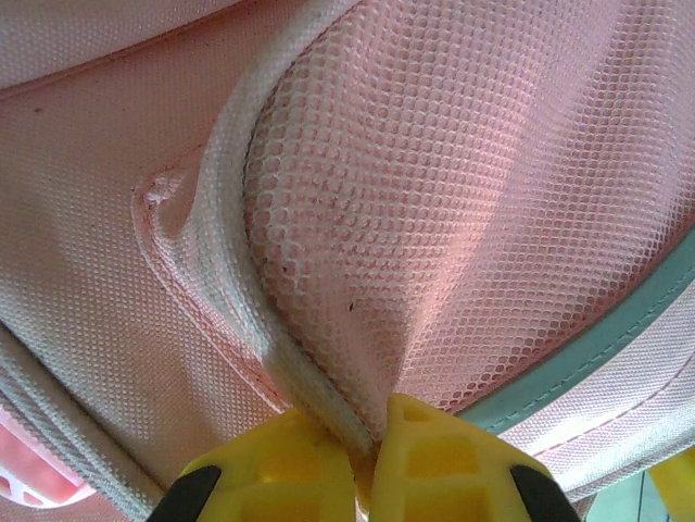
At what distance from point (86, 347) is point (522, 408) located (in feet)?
0.375

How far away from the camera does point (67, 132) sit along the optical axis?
0.111m

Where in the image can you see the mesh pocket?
(434, 216)

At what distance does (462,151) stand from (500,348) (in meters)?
0.057

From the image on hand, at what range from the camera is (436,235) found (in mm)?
94

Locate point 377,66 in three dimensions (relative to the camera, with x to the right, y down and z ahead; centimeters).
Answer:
(0.6, -3.6, 7.9)

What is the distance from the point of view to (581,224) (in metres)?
0.121

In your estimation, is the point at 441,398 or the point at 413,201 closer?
the point at 413,201

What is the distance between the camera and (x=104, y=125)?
113 mm

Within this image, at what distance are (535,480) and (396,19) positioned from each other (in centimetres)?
8.1

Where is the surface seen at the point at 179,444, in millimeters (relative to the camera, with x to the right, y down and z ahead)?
(-43, 47, 111)

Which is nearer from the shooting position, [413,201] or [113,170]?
[413,201]

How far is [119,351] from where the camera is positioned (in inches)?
4.19

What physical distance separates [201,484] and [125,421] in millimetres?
59

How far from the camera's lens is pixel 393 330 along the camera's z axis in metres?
0.091

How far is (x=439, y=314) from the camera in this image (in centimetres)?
10.8

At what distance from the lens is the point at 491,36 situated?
8.9 centimetres
